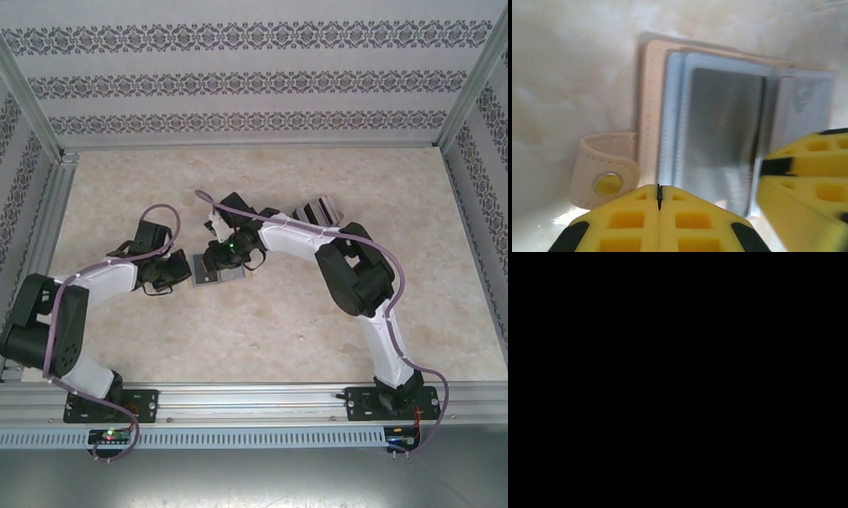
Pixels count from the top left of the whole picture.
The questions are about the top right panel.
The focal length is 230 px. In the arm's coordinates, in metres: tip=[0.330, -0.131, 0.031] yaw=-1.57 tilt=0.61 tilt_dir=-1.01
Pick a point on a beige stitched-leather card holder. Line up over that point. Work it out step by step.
Beige stitched-leather card holder: pixel (649, 101)
Where the gripper would land: (643, 183)
Error right in the image ≈ 0.003 m
Error up in the image ≈ 0.038 m
Image right, in the arm's axes = (cos(yaw), sin(yaw)) = (cos(-1.57), sin(-1.57)) = (0.001, -1.000)
Image up, in the arm's axes = (-sin(yaw), cos(yaw)) = (1.000, 0.001)
Move = error right · image right + error up · image up = 0.003 · (0.001, -1.000) + 0.038 · (1.000, 0.001) = (0.038, -0.003) m
Target = tip + move = (0.330, -0.131) + (0.038, -0.003) = (0.368, -0.134) m
Distance to move = √(0.038² + (-0.003)²) = 0.038 m
Lined up before the move (within 0.02 m)? 0.038 ≥ 0.02, so no
